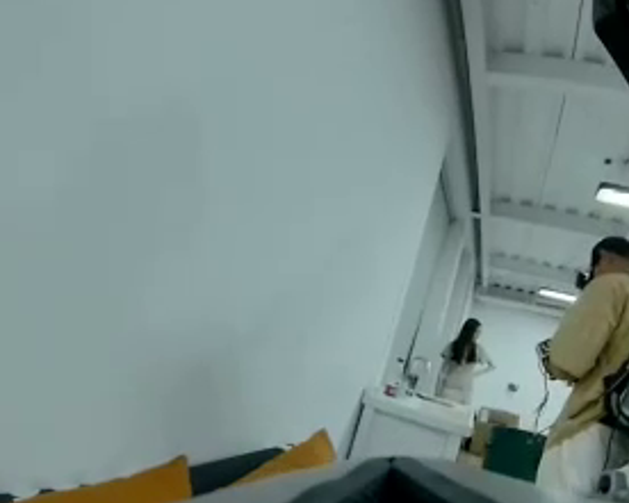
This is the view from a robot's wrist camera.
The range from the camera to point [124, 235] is 0.48 m.
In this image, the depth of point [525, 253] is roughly 3.85 m.
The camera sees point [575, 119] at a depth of 1.78 m.
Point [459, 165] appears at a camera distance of 2.41 m.
